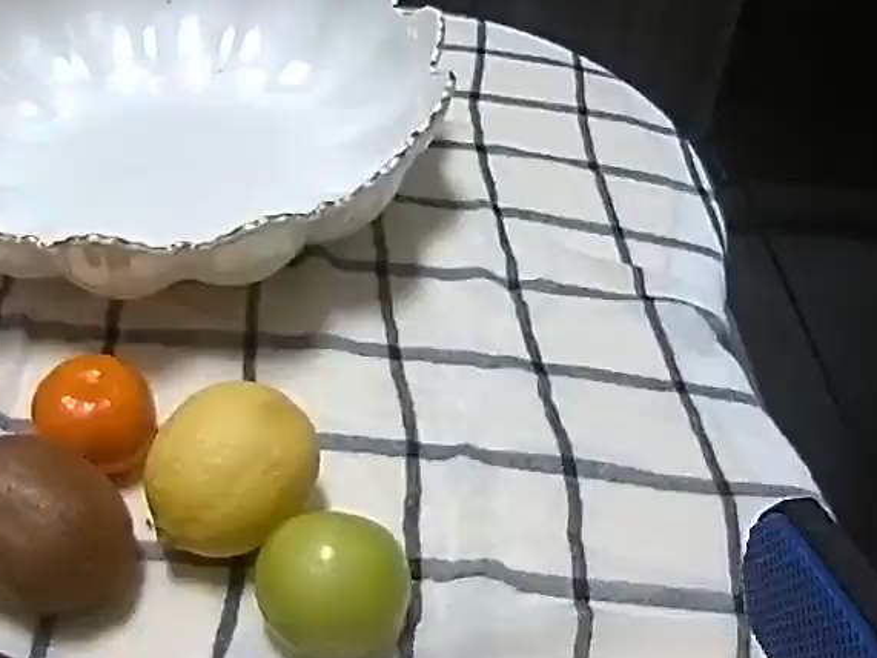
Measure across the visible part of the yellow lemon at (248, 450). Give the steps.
Physical size ~ 6.1 cm
Endpoints: (157, 528), (298, 408)
Size in pixels = sqrt((298 - 157)**2 + (528 - 408)**2) = 185 px
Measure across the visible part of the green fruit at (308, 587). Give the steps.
Physical size ~ 4.7 cm
Endpoints: (254, 587), (409, 587)
Size in pixels = 409 - 254 = 155 px
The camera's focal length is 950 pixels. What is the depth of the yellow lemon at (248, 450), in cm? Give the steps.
Depth = focal length * physical size / size in pixels = 950 * 6.1 / 185 = 31.3 cm
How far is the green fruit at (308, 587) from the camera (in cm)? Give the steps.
Depth = focal length * physical size / size in pixels = 950 * 4.7 / 155 = 28.8 cm
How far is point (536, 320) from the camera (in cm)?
41.1
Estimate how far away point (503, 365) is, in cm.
39.0
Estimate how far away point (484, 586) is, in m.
0.31
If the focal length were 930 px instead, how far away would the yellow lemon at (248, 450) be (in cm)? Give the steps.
Depth = focal length * physical size / size in pixels = 930 * 6.1 / 185 = 30.7 cm
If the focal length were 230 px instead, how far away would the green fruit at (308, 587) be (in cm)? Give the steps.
Depth = focal length * physical size / size in pixels = 230 * 4.7 / 155 = 7.0 cm
